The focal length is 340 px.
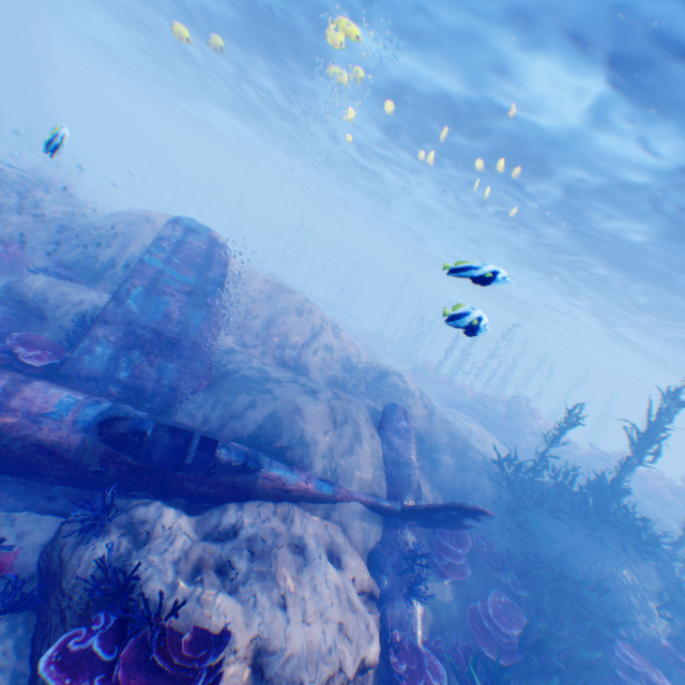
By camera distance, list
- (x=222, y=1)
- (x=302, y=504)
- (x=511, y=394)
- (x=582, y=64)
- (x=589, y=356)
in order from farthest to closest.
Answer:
(x=589, y=356) > (x=511, y=394) > (x=222, y=1) > (x=582, y=64) > (x=302, y=504)

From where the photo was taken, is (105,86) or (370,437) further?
(105,86)

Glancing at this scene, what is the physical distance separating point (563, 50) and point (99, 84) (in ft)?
257

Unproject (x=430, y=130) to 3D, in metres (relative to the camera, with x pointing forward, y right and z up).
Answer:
(16.44, 4.24, 10.20)

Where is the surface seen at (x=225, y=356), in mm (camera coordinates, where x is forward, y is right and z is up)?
(9164, -3136, -387)

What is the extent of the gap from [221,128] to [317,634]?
1930 inches

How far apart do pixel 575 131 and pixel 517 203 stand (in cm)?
737

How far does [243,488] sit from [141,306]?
4.85 m

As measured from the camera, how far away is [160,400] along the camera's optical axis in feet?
23.4

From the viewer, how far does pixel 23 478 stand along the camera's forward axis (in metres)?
5.43

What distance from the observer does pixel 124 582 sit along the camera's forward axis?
3818mm

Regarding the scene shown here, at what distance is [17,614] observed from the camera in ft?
14.2

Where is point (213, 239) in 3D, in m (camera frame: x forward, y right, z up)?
(9.99, -3.76, 3.01)

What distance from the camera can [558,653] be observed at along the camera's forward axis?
723 centimetres

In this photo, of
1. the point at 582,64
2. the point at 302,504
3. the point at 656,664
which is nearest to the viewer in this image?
the point at 302,504

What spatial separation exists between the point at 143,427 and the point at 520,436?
20570 mm

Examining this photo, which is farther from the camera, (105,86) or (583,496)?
(105,86)

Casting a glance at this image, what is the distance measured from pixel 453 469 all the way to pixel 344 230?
64679 mm

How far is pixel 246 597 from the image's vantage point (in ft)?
13.9

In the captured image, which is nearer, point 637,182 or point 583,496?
point 583,496

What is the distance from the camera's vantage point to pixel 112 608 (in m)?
3.46

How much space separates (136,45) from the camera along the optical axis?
92.6 ft

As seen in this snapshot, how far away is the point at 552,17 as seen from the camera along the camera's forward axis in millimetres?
8539
